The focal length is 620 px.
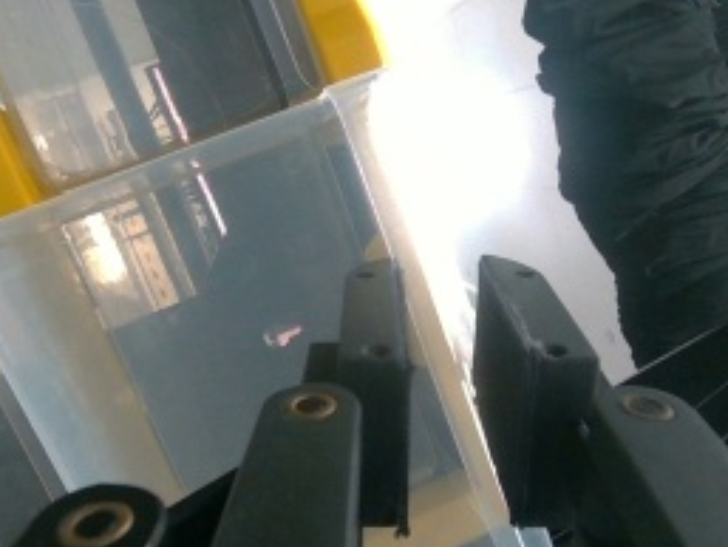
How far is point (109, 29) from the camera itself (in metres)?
0.165

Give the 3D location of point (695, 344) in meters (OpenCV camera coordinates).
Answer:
(0.741, 0.159, 1.344)

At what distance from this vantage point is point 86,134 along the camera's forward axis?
6.58 inches

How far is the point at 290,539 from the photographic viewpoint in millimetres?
53

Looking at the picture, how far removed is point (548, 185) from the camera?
212.5cm

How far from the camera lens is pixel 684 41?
134.9 cm

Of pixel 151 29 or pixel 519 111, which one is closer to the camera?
pixel 151 29

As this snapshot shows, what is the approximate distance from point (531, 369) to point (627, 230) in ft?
5.045

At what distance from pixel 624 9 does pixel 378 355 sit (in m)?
1.496

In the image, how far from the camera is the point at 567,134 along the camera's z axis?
151.0 cm

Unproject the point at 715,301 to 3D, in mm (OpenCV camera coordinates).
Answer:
(865, 70, 1480)

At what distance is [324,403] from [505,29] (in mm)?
2140

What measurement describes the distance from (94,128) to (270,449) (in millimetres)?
134

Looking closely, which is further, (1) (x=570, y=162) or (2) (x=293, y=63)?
(1) (x=570, y=162)

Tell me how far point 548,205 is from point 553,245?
147mm

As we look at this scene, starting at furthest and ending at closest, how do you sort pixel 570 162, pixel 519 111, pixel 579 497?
1. pixel 519 111
2. pixel 570 162
3. pixel 579 497

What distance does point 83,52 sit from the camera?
0.165 m

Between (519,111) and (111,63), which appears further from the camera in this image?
(519,111)

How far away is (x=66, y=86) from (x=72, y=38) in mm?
13

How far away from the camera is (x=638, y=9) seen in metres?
1.333

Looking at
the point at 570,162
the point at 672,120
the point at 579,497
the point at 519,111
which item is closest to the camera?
the point at 579,497

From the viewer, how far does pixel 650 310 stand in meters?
1.541

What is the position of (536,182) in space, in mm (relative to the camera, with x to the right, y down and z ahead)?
(603, -315, 2126)
